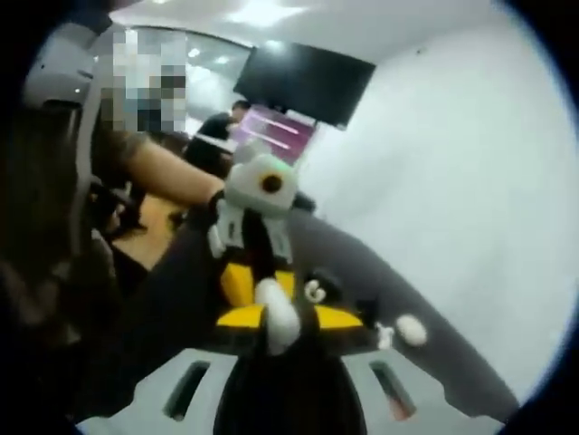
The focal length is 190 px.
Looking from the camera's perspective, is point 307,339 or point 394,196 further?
point 394,196

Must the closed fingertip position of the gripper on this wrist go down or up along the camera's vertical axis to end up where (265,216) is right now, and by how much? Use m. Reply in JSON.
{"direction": "up", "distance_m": 0.058}

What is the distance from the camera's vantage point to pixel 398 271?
2.119 ft

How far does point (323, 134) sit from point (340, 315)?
7.197 feet

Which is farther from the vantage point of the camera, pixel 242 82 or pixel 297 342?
pixel 242 82

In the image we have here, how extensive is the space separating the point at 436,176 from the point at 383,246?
38.8 centimetres

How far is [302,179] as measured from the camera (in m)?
2.094

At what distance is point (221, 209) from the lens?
0.649 ft

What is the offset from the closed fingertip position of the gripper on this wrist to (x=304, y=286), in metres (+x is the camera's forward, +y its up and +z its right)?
(0.118, -0.036, 0.009)

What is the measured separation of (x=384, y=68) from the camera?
1.181 meters

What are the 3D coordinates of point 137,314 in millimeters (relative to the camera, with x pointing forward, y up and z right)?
(90, -67, -106)

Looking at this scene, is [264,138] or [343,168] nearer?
[264,138]

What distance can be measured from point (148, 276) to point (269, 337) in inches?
4.49

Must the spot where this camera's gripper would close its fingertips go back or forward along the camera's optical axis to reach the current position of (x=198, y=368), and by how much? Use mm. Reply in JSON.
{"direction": "back", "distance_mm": 79}

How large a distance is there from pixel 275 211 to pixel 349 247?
46.0 cm

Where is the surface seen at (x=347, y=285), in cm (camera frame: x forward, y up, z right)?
(31.9, -11.9, 10.5)

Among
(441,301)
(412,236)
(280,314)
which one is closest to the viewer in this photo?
(280,314)

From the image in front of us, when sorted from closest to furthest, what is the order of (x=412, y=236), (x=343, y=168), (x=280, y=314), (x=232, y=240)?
(x=280, y=314)
(x=232, y=240)
(x=412, y=236)
(x=343, y=168)

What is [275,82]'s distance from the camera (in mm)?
739

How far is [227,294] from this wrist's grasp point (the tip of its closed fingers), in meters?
0.066

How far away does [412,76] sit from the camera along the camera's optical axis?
0.835 meters

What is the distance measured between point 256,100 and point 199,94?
199.3 centimetres

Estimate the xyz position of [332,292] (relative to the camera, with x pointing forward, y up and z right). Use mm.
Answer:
(249, -102, 60)

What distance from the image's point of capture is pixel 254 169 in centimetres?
19.6

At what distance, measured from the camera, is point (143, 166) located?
24.2 centimetres

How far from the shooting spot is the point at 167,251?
6.97 inches

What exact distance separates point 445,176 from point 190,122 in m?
2.701
